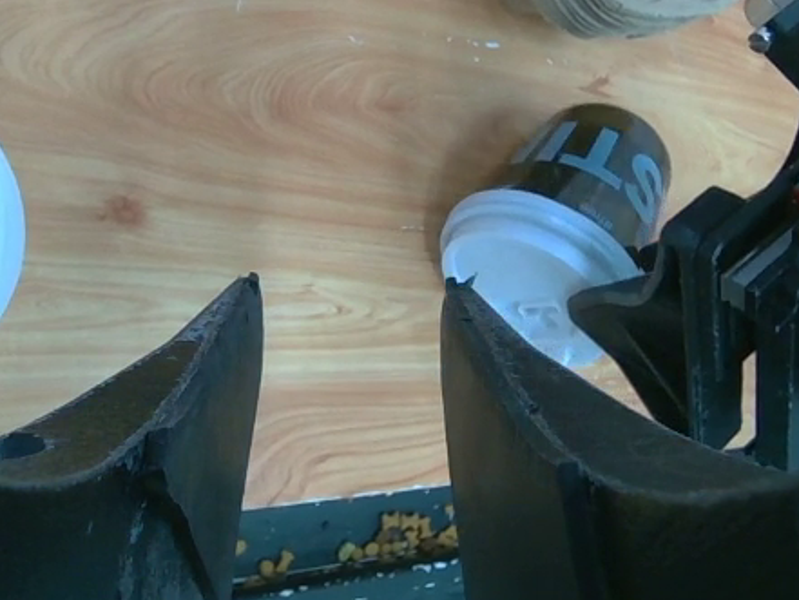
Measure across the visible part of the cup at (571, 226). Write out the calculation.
Actual span ~ 6.1 cm
Edges: (489, 187), (631, 255)
Apparent span = sqrt((631 - 489)**2 + (255 - 187)**2) = 157 px
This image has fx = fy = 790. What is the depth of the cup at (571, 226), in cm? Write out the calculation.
Depth = focal length * actual span / apparent span = 790 * 6.1 / 157 = 30.7 cm
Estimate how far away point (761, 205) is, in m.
0.203
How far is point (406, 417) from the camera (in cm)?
35.3
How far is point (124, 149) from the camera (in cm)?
29.2
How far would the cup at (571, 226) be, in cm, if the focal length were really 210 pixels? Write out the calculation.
Depth = focal length * actual span / apparent span = 210 * 6.1 / 157 = 8.2 cm
